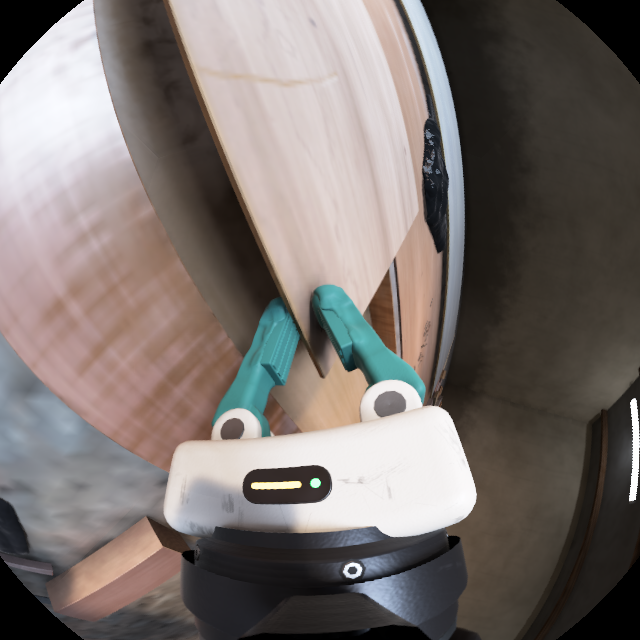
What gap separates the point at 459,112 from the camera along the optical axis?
1.071 meters

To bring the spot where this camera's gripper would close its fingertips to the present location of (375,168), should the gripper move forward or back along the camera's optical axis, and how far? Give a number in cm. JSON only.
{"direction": "forward", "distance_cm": 3.2}

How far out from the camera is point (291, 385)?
22.9cm

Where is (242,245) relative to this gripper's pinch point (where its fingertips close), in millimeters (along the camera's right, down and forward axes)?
(-47, -45, 30)

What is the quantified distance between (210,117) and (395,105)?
249 mm

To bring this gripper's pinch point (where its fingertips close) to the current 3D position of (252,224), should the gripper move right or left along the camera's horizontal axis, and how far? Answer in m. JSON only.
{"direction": "left", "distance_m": 0.018}

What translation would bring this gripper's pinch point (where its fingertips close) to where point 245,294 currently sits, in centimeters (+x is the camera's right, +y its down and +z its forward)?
(-4.7, -1.2, 4.2)

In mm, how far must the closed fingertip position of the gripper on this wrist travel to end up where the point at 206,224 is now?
83

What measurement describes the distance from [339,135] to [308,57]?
5.4 cm

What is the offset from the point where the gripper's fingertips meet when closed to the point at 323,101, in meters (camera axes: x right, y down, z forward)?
(0.008, -0.113, -0.031)

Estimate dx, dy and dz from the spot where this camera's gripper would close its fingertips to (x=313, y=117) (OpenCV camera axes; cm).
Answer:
(0.3, -9.5, -3.3)

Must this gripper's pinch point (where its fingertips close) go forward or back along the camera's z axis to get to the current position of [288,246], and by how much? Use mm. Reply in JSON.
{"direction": "back", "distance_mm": 27}

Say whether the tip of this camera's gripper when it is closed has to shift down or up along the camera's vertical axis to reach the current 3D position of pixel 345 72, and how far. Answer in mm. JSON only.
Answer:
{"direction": "up", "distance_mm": 164}

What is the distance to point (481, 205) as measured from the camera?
4.878 ft

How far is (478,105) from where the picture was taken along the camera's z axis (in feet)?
3.085

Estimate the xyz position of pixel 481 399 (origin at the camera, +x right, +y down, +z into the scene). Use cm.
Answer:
(231.1, 113.8, 275.9)

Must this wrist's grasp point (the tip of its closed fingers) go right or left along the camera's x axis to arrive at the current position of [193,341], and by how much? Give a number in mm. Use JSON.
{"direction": "left", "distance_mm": 54}

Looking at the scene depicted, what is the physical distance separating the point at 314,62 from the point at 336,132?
1.91 inches

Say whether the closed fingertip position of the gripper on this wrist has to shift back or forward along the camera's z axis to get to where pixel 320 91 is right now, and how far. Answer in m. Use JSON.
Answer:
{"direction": "back", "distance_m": 0.035}

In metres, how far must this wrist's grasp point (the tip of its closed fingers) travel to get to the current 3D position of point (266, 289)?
0.069
